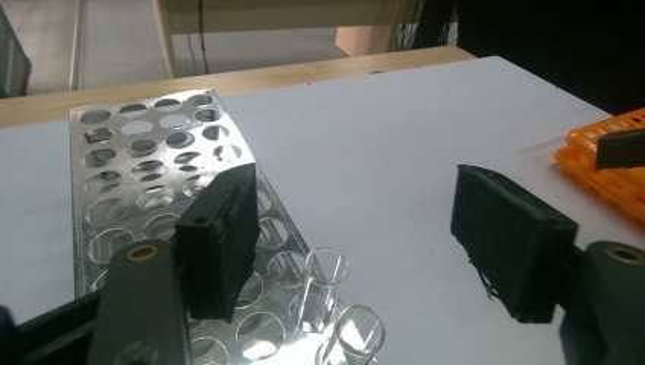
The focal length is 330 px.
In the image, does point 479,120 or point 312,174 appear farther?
point 479,120

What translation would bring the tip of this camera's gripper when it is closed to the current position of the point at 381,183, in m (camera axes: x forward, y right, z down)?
(0.207, 0.047, -0.001)

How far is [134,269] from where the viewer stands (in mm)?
65

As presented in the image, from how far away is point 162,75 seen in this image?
5.903 feet

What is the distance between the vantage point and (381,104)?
43.1 cm

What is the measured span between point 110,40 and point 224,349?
2.546m

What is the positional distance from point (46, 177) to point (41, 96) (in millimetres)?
189

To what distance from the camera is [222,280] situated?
0.075 m

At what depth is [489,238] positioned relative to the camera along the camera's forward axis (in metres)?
0.090

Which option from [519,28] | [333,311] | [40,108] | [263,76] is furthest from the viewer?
[519,28]

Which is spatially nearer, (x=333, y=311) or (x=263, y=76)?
(x=333, y=311)

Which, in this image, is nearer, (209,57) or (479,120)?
(479,120)

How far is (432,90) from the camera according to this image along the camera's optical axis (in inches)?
18.81

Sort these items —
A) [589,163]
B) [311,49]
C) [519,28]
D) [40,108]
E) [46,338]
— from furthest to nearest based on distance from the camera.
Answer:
[311,49]
[519,28]
[40,108]
[589,163]
[46,338]

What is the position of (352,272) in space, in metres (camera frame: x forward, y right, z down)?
(0.244, 0.022, 0.067)

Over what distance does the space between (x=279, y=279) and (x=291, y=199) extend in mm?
141

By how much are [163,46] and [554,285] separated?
1.785m

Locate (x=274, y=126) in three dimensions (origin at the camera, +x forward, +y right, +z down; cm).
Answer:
(36.7, -5.3, -6.2)

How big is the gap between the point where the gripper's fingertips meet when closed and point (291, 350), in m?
0.070

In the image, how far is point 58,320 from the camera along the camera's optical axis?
6.1 cm

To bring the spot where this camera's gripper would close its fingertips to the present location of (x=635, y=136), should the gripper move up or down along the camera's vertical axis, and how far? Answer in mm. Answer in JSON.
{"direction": "up", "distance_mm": 32}

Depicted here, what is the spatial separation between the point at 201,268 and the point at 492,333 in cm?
22.0

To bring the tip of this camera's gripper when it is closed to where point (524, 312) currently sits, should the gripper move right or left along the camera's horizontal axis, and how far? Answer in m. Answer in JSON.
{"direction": "right", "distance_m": 0.038}

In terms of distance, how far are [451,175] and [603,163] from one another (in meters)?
0.132

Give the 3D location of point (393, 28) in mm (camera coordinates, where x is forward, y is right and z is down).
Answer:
(1729, 372, -813)

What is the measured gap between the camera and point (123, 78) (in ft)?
5.685

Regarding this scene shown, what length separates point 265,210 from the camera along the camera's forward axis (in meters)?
0.181
